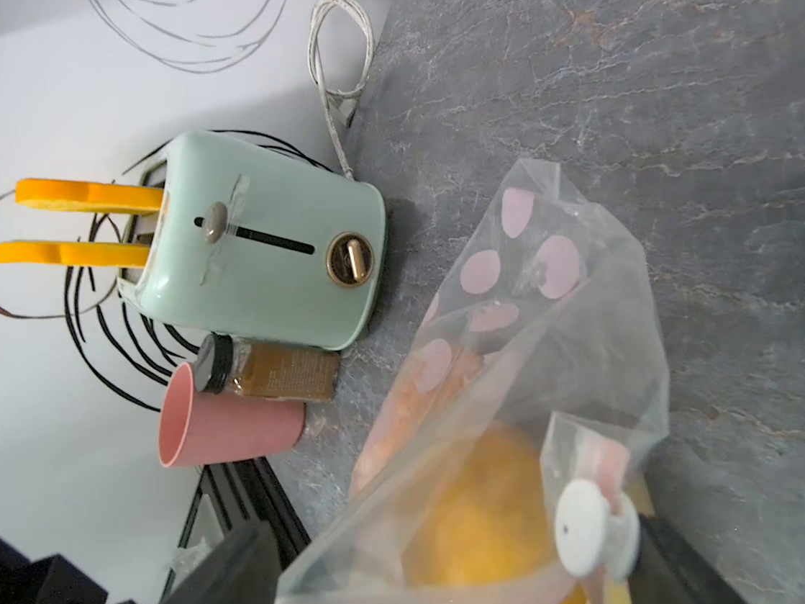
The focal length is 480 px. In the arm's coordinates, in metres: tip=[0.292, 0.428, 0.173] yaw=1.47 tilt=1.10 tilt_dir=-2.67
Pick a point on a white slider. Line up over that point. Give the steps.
White slider: pixel (585, 528)
Where the gripper would land: (735, 509)
Gap right in the image ≈ 0.024 m, ignoring height (the point only appears left of the landing spot because of the viewpoint)
Gap up in the image ≈ 0.003 m
Image right, in the arm's axes = (cos(yaw), sin(yaw)) = (cos(1.47), sin(1.47)) = (0.101, 0.995)
Image up, in the arm's axes = (-sin(yaw), cos(yaw)) = (-0.995, 0.101)
Move = gap right * image right + gap up * image up = 0.024 * (0.101, 0.995) + 0.003 * (-0.995, 0.101) = (-0.001, 0.024) m
New position = tip + move = (0.292, 0.428) + (-0.001, 0.024) = (0.291, 0.452) m
Distance to move = sqrt((-0.001)^2 + 0.024^2) = 0.024 m
Lined up before moving (within 0.02 m)? 0.024 >= 0.02, so no
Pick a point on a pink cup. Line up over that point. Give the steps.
Pink cup: pixel (223, 429)
Where the gripper would land: (735, 509)
Gap right in the image ≈ -0.341 m
Gap up in the image ≈ 0.042 m
Image right, in the arm's axes = (cos(yaw), sin(yaw)) = (cos(1.47), sin(1.47)) = (0.101, 0.995)
Image up, in the arm's axes = (-sin(yaw), cos(yaw)) = (-0.995, 0.101)
Move = gap right * image right + gap up * image up = -0.341 * (0.101, 0.995) + 0.042 * (-0.995, 0.101) = (-0.076, -0.335) m
New position = tip + move = (0.292, 0.428) + (-0.076, -0.335) = (0.216, 0.093) m
Distance to move = sqrt((-0.076)^2 + (-0.335)^2) = 0.344 m
Lined up before moving (within 0.02 m)? 0.344 >= 0.02, so no
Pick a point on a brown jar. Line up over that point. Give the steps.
Brown jar: pixel (274, 371)
Where the gripper would land: (735, 509)
Gap right in the image ≈ -0.301 m
Gap up in the image ≈ 0.082 m
Image right, in the arm's axes = (cos(yaw), sin(yaw)) = (cos(1.47), sin(1.47)) = (0.101, 0.995)
Image up, in the arm's axes = (-sin(yaw), cos(yaw)) = (-0.995, 0.101)
Move = gap right * image right + gap up * image up = -0.301 * (0.101, 0.995) + 0.082 * (-0.995, 0.101) = (-0.112, -0.291) m
New position = tip + move = (0.292, 0.428) + (-0.112, -0.291) = (0.180, 0.137) m
Distance to move = sqrt((-0.112)^2 + (-0.291)^2) = 0.312 m
Lined up before moving (within 0.02 m)? 0.312 >= 0.02, so no
